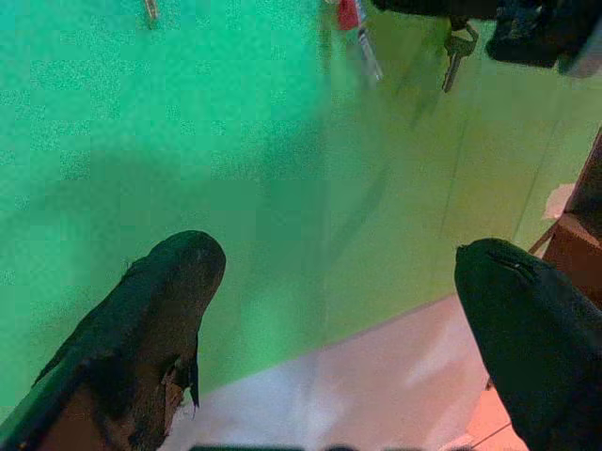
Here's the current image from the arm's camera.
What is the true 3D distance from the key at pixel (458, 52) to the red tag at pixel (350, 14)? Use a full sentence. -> Between the key at pixel (458, 52) and the red tag at pixel (350, 14), the distance is 3.3 inches.
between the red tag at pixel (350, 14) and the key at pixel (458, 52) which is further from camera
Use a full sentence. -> From the camera's viewpoint, the farther of the red tag at pixel (350, 14) and the key at pixel (458, 52) is the key.
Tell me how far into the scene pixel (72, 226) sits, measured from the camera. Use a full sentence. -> In camera coordinates, pixel (72, 226) has a depth of 8.0 inches.
